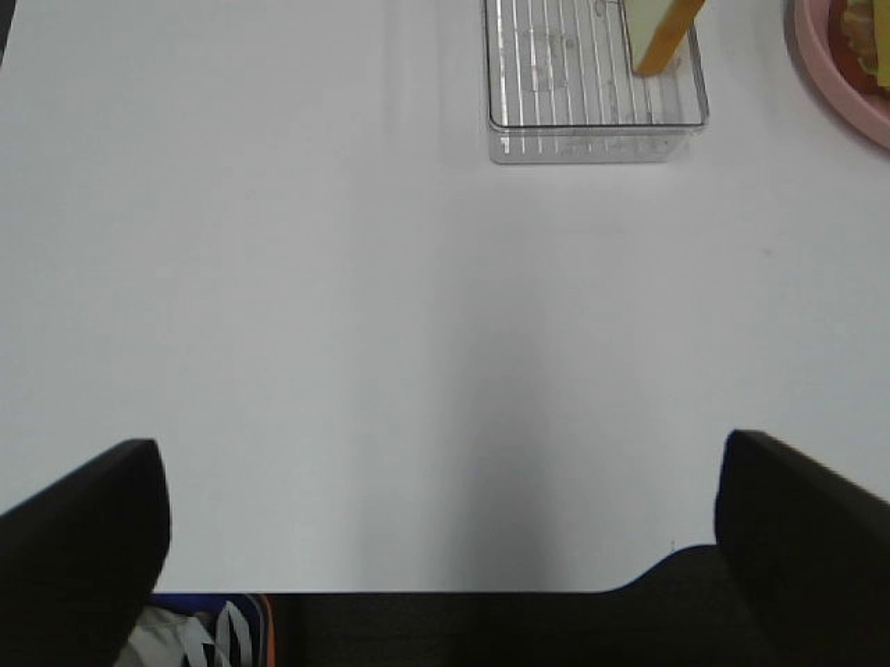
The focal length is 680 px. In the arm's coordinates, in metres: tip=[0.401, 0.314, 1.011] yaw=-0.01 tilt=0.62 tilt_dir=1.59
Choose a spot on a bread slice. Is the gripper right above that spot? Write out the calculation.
Bread slice: at (659, 24)
Spot straight below the gripper: (439, 482)
Error right in the image ≈ 0.133 m
Error up in the image ≈ 0.274 m
Image right, in the arm's axes = (cos(yaw), sin(yaw)) = (cos(-0.01), sin(-0.01)) = (1.000, -0.010)
Image up, in the arm's axes = (-sin(yaw), cos(yaw)) = (0.010, 1.000)
Move = error right × image right + error up × image up = 0.133 × (1.000, -0.010) + 0.274 × (0.010, 1.000) = (0.136, 0.273) m
Target = tip + move = (0.401, 0.314) + (0.136, 0.273) = (0.537, 0.587) m
Length of the move = √(0.136² + 0.273²) = 0.305 m
Lined up (within 0.02 m)? 0.305 ≥ 0.02, so no
